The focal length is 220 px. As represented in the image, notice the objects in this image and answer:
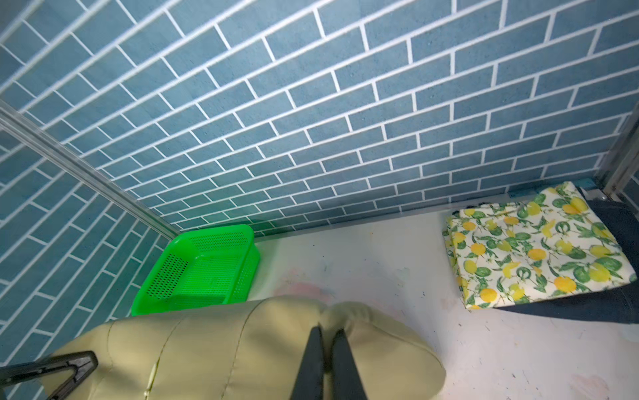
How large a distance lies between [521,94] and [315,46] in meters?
0.361

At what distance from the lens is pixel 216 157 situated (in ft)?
1.802

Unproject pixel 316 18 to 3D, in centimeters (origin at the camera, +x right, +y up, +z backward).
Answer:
(-0.8, 26.4, -34.0)

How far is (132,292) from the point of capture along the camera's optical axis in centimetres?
69.2

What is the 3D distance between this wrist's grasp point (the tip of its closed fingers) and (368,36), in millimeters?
396

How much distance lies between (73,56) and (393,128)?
1.981 ft

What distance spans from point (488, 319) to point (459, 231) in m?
0.155

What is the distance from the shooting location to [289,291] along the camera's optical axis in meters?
0.602

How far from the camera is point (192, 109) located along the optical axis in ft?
1.513

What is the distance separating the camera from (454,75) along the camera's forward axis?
374 millimetres

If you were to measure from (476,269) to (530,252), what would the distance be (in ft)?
0.291

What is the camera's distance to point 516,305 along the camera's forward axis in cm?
38.8

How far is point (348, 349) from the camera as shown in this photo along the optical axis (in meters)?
0.079

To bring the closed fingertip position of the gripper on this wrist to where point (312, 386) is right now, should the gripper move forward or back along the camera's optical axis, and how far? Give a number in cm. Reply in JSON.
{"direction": "back", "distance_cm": 3.1}

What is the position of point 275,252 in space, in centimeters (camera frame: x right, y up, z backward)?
(-14.2, -13.8, -70.0)

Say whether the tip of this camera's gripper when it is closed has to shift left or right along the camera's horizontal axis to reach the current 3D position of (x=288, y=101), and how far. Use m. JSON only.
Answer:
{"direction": "left", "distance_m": 0.065}

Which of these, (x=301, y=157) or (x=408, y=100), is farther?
(x=301, y=157)

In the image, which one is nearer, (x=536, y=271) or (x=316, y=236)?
(x=536, y=271)

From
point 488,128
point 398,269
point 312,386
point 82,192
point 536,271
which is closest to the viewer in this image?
point 312,386

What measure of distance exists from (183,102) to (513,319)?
732 millimetres

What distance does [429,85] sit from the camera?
0.389 meters

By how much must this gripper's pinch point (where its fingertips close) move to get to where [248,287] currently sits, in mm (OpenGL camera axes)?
(-207, -165, -541)

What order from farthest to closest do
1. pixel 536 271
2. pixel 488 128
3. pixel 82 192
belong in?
pixel 82 192, pixel 488 128, pixel 536 271

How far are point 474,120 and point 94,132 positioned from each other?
828mm

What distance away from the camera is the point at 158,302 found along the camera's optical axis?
710mm

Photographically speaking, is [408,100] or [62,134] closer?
[408,100]

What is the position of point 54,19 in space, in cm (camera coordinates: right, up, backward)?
(-43.3, 28.1, -36.5)
